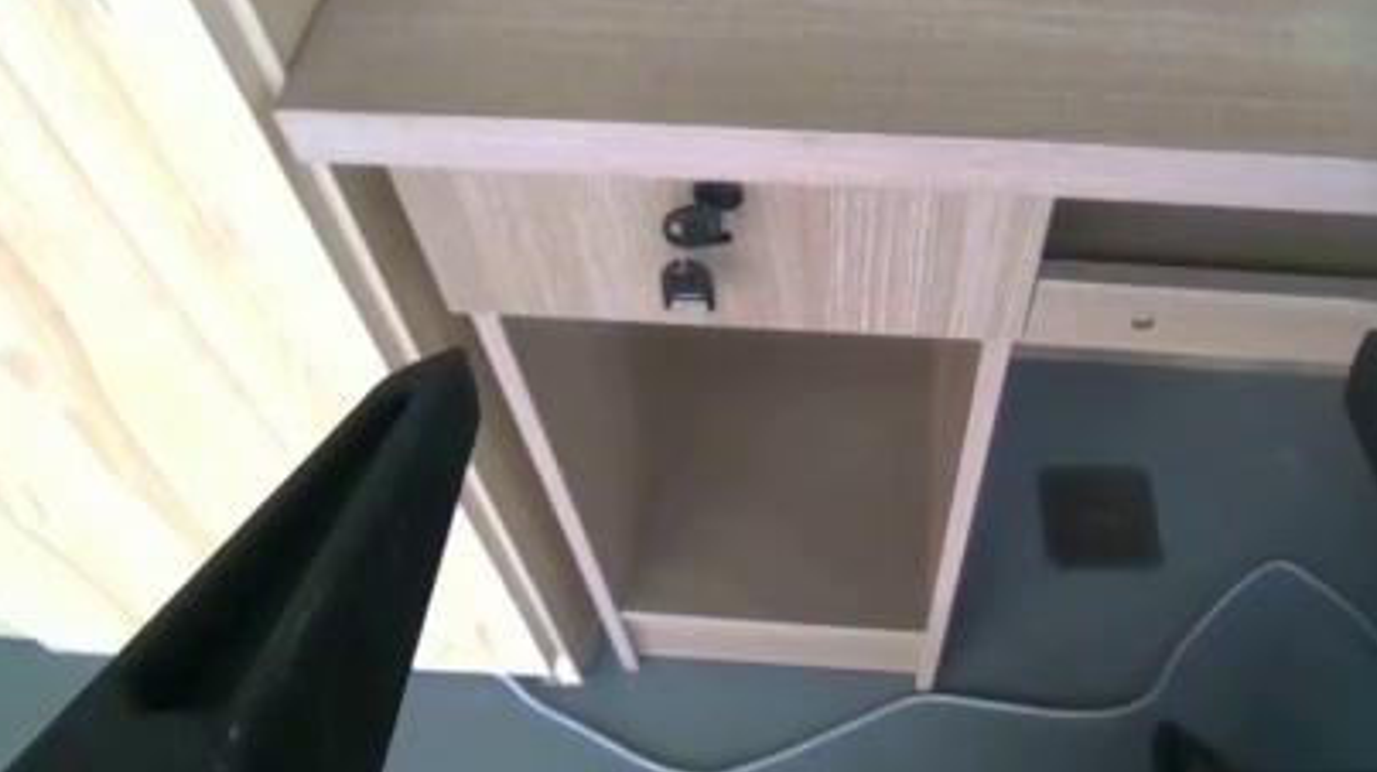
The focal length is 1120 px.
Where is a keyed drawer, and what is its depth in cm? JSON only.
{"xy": [548, 247], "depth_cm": 50.6}
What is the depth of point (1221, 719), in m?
1.000
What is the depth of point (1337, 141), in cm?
42.7
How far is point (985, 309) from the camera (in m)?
0.531
